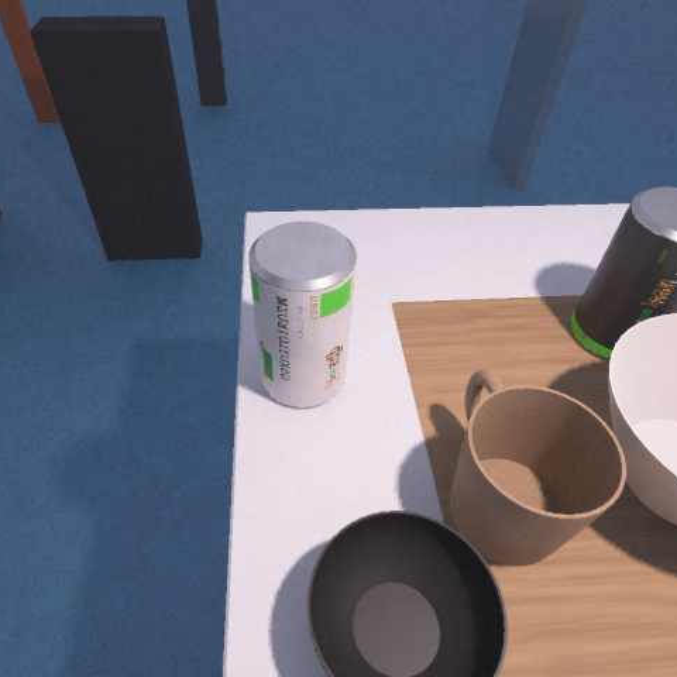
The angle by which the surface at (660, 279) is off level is 90°.
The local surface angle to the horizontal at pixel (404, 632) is 0°.
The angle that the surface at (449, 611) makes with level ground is 37°.
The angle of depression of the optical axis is 47°.
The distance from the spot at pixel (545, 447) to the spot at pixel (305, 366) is 6 in.
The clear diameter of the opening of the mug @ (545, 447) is 3 in.
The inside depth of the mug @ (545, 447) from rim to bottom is 3 in.
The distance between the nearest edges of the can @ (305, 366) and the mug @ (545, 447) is 3 in.
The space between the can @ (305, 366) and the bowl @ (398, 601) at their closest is 4 in.
